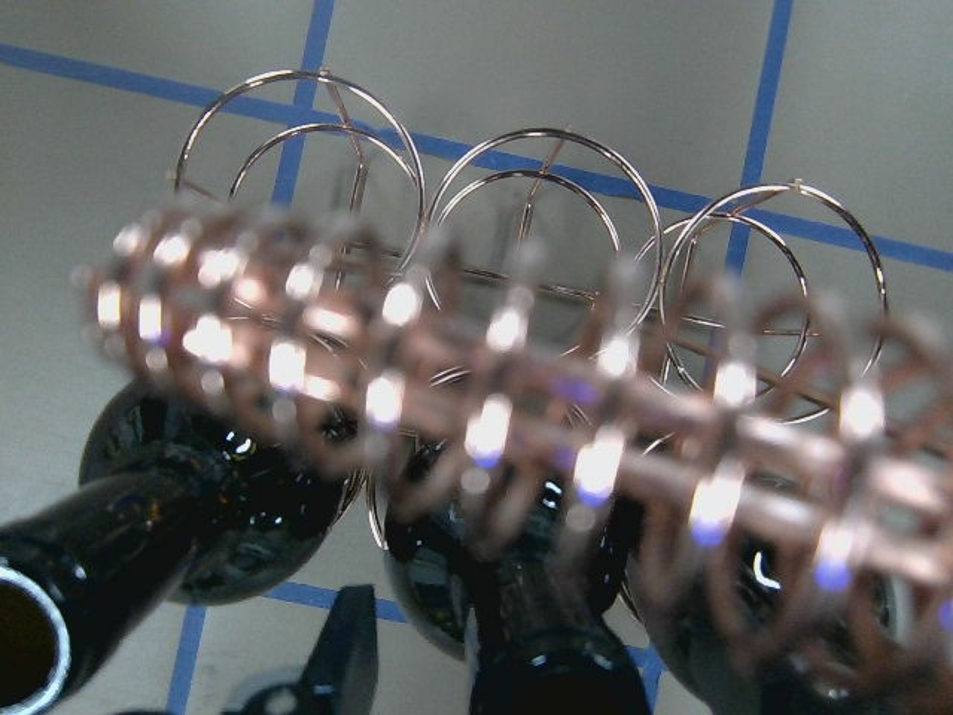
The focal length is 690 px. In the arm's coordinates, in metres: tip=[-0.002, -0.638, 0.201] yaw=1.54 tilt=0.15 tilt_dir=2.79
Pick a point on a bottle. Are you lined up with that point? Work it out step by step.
Bottle: pixel (533, 636)
Where the gripper would land: (532, 611)
Gap right in the image ≈ -0.005 m
Gap up in the image ≈ 0.009 m (measured in the arm's xy plane; from this camera angle, the point appears below the landing spot)
Image right, in the arm's axes = (cos(yaw), sin(yaw)) = (cos(1.54), sin(1.54)) = (0.031, 1.000)
Image up, in the arm's axes = (-sin(yaw), cos(yaw)) = (-1.000, 0.031)
Move = gap right · image right + gap up · image up = -0.005 · (0.031, 1.000) + 0.009 · (-1.000, 0.031) = (-0.009, -0.005) m
Goal = tip + move = (-0.002, -0.638) + (-0.009, -0.005) = (-0.011, -0.643) m
Length of the move = √((-0.009)² + (-0.005)²) = 0.010 m
Lined up (within 0.02 m)? 0.010 < 0.02, so yes
